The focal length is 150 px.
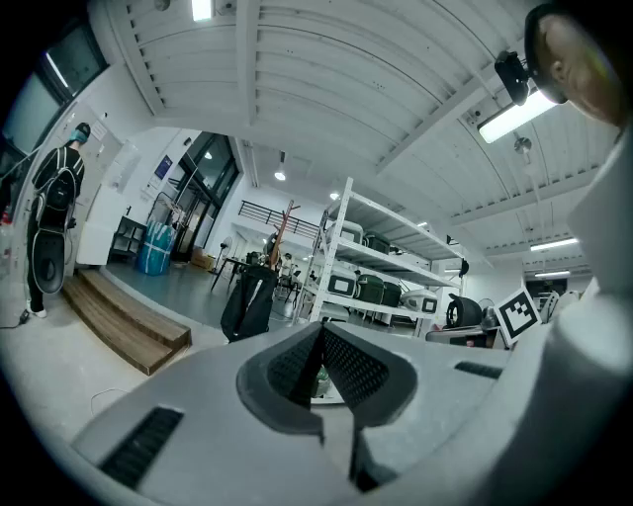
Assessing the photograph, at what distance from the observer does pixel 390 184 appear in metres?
2.06

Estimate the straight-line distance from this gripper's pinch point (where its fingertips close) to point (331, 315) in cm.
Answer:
119.4

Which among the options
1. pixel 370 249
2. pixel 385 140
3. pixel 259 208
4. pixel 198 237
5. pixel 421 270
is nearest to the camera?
pixel 370 249

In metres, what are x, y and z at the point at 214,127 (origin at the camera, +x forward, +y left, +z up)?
(1.506, 1.490, 1.739)

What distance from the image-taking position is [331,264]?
1033mm

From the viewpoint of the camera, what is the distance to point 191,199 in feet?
11.60

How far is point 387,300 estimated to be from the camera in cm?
134.8

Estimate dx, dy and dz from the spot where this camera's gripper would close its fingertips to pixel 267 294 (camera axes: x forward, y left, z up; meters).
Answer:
(0.859, 0.358, -0.254)

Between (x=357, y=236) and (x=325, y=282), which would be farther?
(x=357, y=236)

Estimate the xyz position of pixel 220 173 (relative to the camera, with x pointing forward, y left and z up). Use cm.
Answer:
(457.2, 363.8, 281.6)

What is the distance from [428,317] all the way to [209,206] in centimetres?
643.8

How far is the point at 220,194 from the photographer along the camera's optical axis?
16.547ft

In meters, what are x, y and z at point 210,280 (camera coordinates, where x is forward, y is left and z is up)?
(3.286, 2.772, -0.791)

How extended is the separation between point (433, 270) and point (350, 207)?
71.64 inches

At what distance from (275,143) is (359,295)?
2.08m

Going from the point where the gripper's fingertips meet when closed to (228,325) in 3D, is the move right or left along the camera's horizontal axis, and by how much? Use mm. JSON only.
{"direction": "left", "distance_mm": 604}

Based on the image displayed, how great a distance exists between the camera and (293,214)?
7098 mm

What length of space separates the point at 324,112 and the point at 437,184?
6.109 feet

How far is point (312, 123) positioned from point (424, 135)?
4.260 ft

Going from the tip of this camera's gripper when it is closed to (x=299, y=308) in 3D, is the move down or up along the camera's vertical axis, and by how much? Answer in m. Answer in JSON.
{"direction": "down", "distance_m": 0.565}

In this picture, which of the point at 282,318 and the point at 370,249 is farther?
the point at 282,318

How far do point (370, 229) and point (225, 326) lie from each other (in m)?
1.73

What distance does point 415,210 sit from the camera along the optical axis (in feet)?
7.38

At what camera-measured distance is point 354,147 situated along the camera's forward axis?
1.74m

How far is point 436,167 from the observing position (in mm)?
1529

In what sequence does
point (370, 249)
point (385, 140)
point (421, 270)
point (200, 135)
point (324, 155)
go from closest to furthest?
point (370, 249)
point (421, 270)
point (385, 140)
point (324, 155)
point (200, 135)

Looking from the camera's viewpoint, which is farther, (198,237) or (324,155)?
(198,237)
